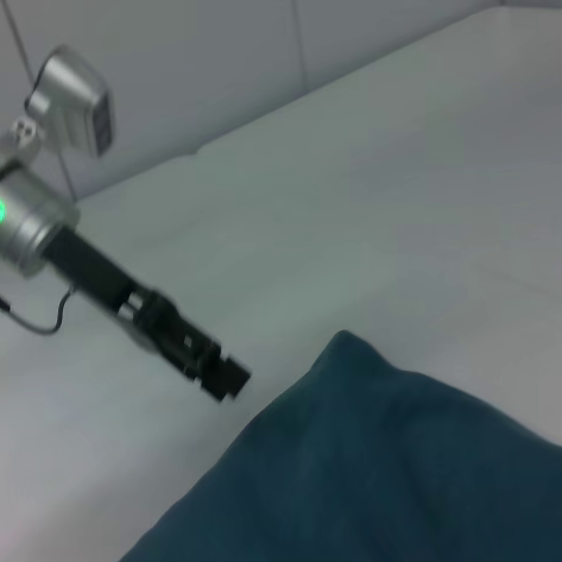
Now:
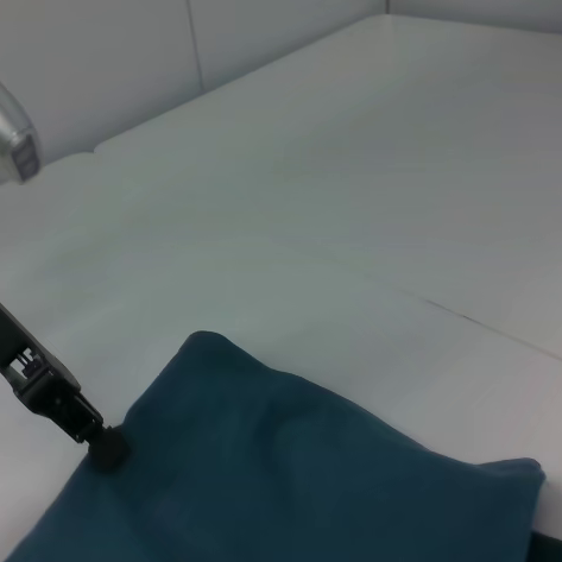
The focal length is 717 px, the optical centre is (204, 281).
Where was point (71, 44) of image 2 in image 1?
[177, 48]
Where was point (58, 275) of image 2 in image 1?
[166, 273]
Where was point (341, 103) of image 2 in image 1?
[455, 97]
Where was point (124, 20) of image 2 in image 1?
[228, 22]
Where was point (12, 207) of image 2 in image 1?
[119, 209]
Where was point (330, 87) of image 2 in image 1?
[442, 81]
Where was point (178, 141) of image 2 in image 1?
[283, 141]
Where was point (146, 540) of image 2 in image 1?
[266, 536]
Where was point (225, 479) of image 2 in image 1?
[347, 477]
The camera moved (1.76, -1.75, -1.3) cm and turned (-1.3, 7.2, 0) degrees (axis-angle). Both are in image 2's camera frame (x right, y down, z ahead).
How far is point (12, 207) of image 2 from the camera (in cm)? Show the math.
In image 1: (119, 209)
Lens distortion: small
Corrected for the turn = (119, 209) rotated by (1.3, -7.2, 0) degrees = (25, 191)
Disparity in y = 191 − 207 = -16 px
Pixels from centre = 191 − 281 = -90 px
Depth = (focal length × move down − pixels from centre × move ahead) ÷ disparity = (717 × (-1.75) − (-90) × (-1.3)) ÷ (-16) = (-1254.75 − 117) ÷ (-16) = -1371.75 ÷ (-16) = 85.7 cm
